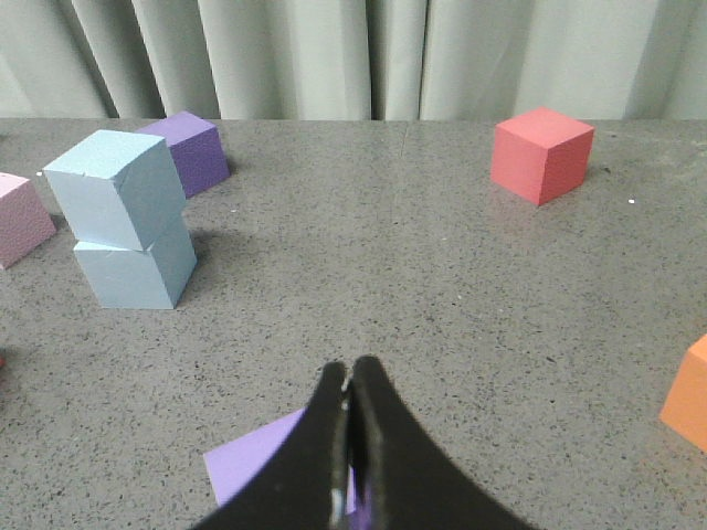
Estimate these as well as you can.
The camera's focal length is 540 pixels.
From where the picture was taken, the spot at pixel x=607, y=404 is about 34 centimeters away.
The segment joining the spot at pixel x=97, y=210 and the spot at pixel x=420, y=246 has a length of 25 centimeters.
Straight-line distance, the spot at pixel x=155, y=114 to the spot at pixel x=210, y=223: 31 centimeters.
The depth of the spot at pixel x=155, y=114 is 75 centimeters.
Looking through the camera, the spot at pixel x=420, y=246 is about 47 centimeters away.
